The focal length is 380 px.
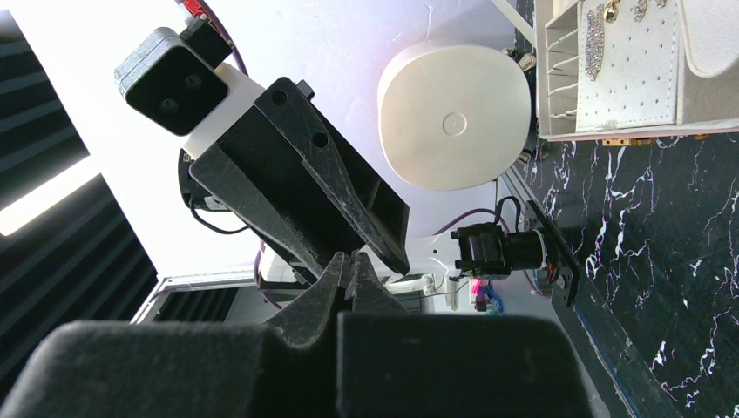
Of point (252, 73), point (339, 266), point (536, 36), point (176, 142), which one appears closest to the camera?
point (339, 266)

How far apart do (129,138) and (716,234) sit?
3.342 feet

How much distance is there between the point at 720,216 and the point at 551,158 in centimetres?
30.2

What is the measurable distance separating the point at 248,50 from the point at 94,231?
2.199 metres

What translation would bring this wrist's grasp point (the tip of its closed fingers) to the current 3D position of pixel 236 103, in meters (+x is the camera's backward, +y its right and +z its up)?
(-0.068, -0.069, 0.081)

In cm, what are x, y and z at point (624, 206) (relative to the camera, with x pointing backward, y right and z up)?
(-38.0, 25.8, 0.6)

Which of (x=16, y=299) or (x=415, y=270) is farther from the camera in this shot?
(x=16, y=299)

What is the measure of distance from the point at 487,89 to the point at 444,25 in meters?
0.227

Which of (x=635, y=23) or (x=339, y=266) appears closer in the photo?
(x=339, y=266)

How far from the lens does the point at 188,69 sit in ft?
0.639

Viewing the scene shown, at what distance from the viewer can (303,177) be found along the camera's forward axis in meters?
0.218

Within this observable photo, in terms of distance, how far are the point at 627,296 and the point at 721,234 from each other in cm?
14.4

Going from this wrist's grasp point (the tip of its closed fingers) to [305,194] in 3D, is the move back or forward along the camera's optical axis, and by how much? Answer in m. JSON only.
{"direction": "forward", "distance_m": 0.071}

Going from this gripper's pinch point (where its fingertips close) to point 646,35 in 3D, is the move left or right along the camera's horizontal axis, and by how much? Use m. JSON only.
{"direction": "right", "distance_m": 0.164}

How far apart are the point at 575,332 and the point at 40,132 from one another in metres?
2.695

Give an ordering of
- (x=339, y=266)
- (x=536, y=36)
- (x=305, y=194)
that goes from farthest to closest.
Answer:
(x=536, y=36) → (x=305, y=194) → (x=339, y=266)

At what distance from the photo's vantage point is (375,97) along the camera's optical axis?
2.583 feet

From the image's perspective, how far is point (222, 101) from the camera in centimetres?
21.7

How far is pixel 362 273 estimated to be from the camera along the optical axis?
0.115 m

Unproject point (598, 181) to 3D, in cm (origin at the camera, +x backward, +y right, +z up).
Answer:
(-42.7, 25.9, 3.6)

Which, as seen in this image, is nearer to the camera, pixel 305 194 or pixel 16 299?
pixel 305 194

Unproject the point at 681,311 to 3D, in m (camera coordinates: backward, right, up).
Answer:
(-0.312, 0.260, -0.082)

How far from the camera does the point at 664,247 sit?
325mm

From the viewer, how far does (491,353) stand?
0.032 metres

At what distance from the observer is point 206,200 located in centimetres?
29.5

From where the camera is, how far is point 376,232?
0.163 metres

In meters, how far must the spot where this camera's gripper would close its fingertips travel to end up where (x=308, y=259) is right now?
0.033
